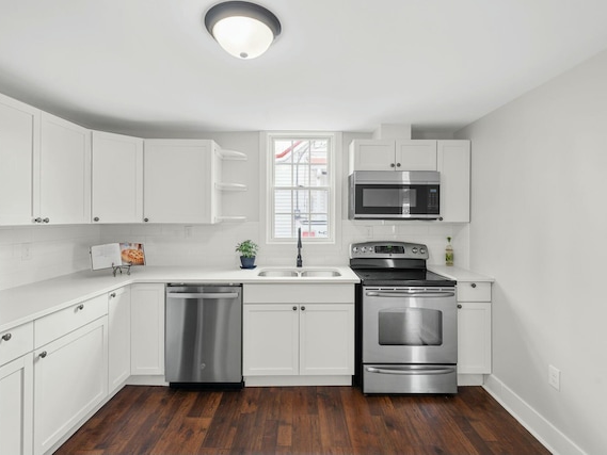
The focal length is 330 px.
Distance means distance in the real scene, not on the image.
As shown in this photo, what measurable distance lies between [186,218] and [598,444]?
319 cm

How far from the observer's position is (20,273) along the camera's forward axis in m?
2.43

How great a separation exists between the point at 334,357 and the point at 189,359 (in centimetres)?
118

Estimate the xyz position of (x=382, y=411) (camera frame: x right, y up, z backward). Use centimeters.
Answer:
(58, -135, -246)

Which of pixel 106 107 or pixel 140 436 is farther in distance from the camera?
pixel 106 107

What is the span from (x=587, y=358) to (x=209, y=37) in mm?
2639

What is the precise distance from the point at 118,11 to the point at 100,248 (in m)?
1.97

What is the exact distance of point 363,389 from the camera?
2689mm

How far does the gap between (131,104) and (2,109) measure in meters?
0.84

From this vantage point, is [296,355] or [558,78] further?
[296,355]

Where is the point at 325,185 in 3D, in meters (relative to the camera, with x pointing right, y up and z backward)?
(0.23, 0.44, -3.52)

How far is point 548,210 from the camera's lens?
2.15m

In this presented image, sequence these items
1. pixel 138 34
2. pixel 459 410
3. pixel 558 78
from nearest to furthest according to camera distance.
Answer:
pixel 138 34
pixel 558 78
pixel 459 410

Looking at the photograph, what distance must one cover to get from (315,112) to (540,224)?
5.99ft

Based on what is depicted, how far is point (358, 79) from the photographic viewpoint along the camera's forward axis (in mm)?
2129

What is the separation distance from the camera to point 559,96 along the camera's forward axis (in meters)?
2.07

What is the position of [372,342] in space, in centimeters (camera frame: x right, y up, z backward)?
(56, -93, -270)

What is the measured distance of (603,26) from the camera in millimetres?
1559

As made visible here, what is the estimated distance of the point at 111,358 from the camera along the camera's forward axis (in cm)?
249

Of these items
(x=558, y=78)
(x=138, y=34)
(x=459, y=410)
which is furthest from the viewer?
(x=459, y=410)

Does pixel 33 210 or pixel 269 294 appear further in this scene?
pixel 269 294

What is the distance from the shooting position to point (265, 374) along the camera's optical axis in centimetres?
274

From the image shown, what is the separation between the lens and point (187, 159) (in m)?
3.06
